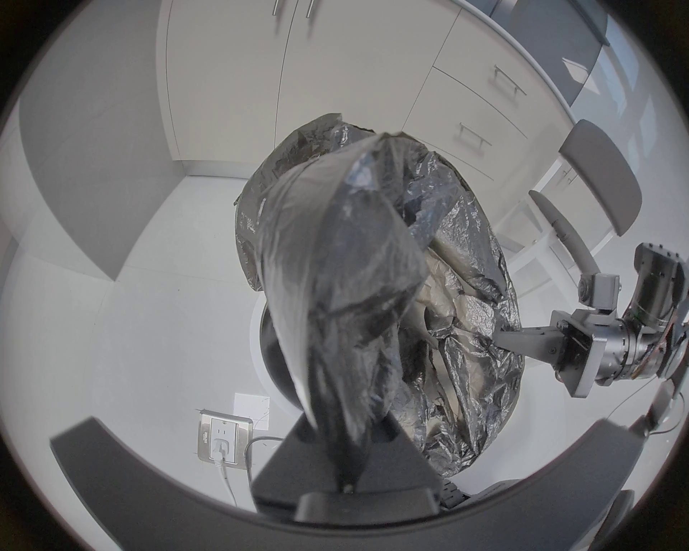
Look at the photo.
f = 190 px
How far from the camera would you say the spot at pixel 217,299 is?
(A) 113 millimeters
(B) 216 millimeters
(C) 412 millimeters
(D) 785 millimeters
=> C
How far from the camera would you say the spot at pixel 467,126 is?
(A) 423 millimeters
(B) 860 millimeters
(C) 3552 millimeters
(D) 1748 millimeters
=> A
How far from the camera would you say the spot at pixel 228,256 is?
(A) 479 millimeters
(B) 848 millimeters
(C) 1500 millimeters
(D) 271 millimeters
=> A
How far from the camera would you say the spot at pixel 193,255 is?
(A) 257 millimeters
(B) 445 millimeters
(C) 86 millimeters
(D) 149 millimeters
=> B
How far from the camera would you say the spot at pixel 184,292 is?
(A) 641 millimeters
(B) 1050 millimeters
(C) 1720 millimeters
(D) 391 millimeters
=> D
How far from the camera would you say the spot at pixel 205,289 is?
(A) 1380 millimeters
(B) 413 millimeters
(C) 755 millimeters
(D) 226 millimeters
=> B
